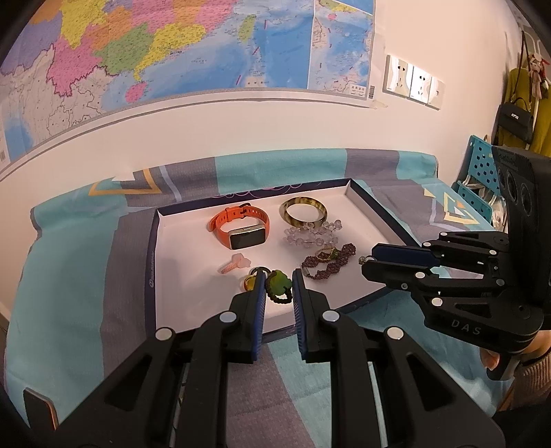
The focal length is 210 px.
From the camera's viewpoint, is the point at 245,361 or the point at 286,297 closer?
the point at 245,361

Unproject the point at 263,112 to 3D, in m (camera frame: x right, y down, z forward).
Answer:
(-0.022, -0.180, 0.313)

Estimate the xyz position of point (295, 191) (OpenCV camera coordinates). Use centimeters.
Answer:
(2.7, -4.4, 30.5)

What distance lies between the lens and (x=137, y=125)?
25.1cm

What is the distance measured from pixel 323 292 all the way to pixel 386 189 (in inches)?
10.28

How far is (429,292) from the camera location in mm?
102

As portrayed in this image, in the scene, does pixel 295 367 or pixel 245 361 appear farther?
pixel 295 367

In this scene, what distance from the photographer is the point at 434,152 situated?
50.3cm

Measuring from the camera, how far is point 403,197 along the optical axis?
0.349 m

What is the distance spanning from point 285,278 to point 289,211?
183 mm

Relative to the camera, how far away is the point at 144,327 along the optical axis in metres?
0.153

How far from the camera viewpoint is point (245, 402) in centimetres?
11.9

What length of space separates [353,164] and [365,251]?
230 millimetres

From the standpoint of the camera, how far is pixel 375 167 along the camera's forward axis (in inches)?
17.03

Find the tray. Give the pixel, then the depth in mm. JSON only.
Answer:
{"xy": [152, 269], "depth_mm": 182}

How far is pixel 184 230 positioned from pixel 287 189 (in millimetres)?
152

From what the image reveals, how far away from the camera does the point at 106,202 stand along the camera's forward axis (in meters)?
0.279

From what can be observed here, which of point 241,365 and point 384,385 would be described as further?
point 241,365

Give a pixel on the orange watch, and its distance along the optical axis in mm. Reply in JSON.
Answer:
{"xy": [241, 229], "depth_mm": 228}
